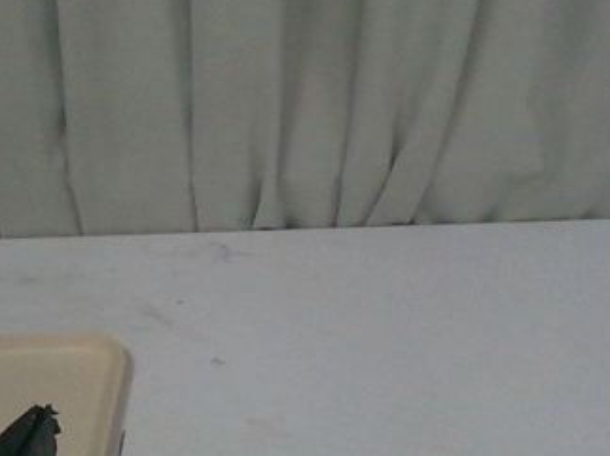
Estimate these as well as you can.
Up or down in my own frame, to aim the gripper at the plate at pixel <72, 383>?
down
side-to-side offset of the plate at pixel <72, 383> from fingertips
14.1 cm left
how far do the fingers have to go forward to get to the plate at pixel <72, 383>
30.9 cm
